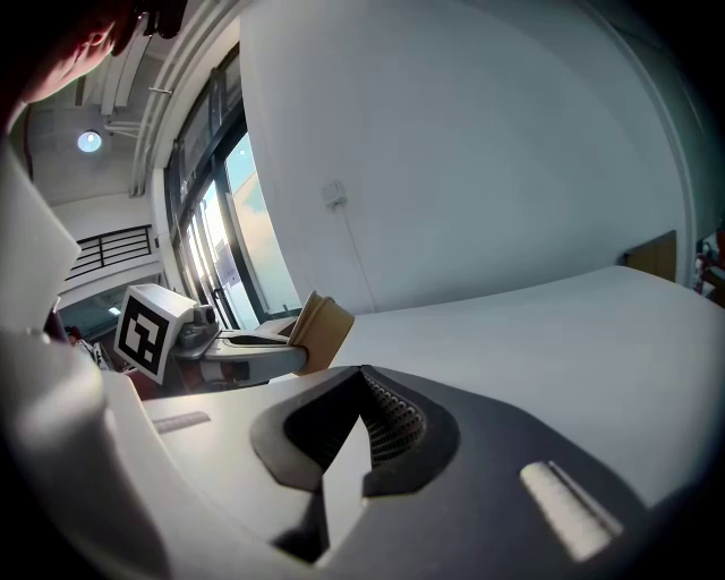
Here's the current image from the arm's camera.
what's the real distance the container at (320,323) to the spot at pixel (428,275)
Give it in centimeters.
47.9 cm.
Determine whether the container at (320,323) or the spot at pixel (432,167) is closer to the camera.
The container at (320,323).
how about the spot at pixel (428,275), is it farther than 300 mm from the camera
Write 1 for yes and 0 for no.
1
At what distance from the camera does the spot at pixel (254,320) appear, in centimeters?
162.7 cm.
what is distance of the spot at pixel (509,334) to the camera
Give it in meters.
0.255 m.
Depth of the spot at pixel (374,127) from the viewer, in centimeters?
48.5 cm.
